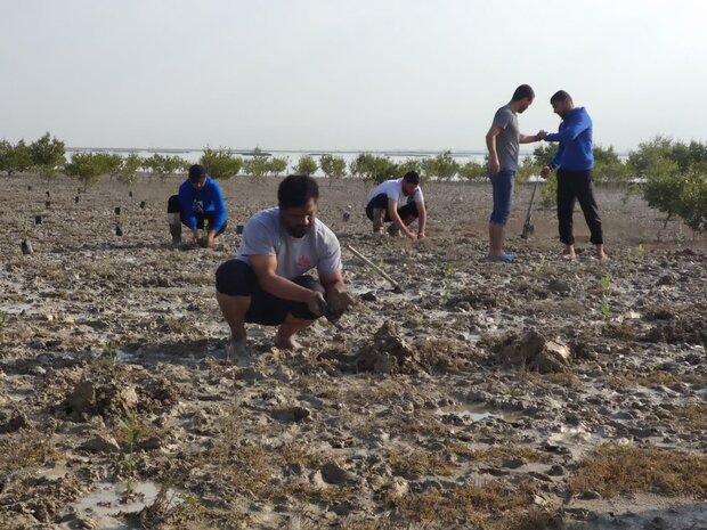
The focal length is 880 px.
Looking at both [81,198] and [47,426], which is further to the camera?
[81,198]

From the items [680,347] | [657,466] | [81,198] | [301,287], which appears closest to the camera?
[657,466]

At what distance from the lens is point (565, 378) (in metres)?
4.39

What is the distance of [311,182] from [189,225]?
4981 millimetres

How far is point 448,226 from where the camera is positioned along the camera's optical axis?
45.0ft

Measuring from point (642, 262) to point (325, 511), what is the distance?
6.81 metres

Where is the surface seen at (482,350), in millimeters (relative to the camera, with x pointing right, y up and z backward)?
(736, -486, -5008)

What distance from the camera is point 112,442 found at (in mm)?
3238

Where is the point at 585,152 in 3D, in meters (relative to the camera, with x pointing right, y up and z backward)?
(2.24, 1.09, -8.48)

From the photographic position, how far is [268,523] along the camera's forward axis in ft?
8.86

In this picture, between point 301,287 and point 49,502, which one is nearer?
point 49,502

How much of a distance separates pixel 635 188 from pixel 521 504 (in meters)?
20.8

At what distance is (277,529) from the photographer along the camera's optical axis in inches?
105

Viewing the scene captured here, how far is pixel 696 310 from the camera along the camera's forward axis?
617 cm

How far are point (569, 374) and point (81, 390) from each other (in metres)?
2.36

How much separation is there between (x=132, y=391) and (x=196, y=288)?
307cm

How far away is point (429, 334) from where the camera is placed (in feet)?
17.7

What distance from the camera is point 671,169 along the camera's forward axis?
23422mm

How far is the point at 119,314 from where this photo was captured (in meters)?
5.73

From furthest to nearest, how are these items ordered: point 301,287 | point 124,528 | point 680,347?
point 680,347
point 301,287
point 124,528

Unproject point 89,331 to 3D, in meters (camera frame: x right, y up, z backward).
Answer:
(-1.56, -0.39, -5.20)

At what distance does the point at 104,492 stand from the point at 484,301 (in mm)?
3927

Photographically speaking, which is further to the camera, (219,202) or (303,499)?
(219,202)
